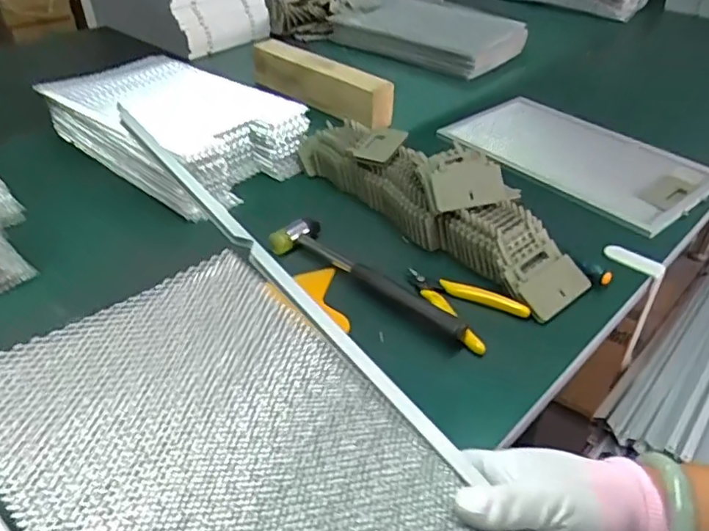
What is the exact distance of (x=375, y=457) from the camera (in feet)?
1.193

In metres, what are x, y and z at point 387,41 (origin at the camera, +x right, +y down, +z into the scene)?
(0.064, -0.429, 1.114)

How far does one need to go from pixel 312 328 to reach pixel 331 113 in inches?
23.00

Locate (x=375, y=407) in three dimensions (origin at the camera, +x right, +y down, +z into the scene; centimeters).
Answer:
(1.4, 9.3, 38.2)

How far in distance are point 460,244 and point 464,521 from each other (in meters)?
0.325

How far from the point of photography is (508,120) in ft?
2.988

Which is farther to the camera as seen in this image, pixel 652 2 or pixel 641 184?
pixel 652 2

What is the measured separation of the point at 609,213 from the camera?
2.325 feet

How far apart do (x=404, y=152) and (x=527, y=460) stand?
448 mm

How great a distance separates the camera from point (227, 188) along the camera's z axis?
70.1 cm

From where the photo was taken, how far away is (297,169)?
2.478 feet

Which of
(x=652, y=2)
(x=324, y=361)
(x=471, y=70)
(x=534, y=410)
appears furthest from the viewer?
(x=652, y=2)

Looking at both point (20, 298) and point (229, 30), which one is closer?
point (20, 298)

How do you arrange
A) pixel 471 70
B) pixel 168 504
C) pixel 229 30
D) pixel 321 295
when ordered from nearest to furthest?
pixel 168 504, pixel 321 295, pixel 471 70, pixel 229 30

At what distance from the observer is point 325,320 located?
418 mm

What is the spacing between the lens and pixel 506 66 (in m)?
1.103

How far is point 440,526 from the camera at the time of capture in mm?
336

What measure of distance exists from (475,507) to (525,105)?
73.2 centimetres

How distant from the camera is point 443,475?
354mm

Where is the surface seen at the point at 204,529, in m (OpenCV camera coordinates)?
(-0.083, 0.145, 0.320)

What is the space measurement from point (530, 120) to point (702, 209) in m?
0.294

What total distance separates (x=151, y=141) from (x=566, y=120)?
655 mm
